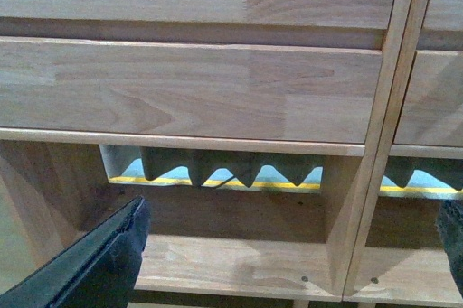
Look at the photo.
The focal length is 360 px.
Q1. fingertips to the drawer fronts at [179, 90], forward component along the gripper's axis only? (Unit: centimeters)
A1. That'd be 34.8 cm.

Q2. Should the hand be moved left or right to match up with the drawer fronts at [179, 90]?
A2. Left, I think.

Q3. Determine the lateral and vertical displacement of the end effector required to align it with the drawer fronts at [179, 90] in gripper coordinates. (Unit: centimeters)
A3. The gripper should go 10.9 cm left and 11.0 cm down.

